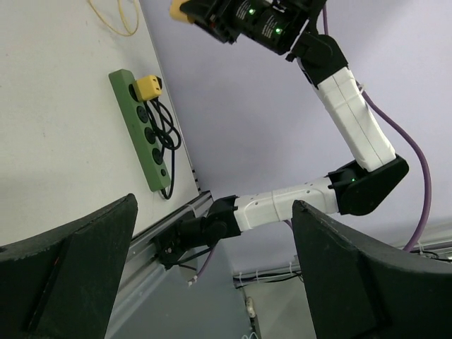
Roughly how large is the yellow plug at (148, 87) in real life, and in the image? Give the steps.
Real span ≈ 5.1 cm
Opposite edges: (136, 92), (160, 83)
Apparent span = √((160 - 136)² + (92 - 83)²) = 26 px
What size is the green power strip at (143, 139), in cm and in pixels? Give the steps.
Real span ≈ 24.6 cm
Opposite edges: (118, 70), (162, 189)
Apparent span = √((162 - 118)² + (189 - 70)²) = 127 px
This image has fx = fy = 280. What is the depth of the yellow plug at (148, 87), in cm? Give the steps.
Distance from the camera = focal length · real span / apparent span = 280 · 5.1 / 26 = 54.9 cm
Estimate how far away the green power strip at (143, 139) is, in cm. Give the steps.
Distance from the camera = focal length · real span / apparent span = 280 · 24.6 / 127 = 54.2 cm
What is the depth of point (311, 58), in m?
0.41
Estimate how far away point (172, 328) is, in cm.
50.3
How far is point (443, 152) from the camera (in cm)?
74.1
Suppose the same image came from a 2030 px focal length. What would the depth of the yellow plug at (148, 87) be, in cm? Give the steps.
Distance from the camera = focal length · real span / apparent span = 2030 · 5.1 / 26 = 398.2 cm
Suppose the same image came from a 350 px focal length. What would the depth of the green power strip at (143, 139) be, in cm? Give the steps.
Distance from the camera = focal length · real span / apparent span = 350 · 24.6 / 127 = 67.8 cm
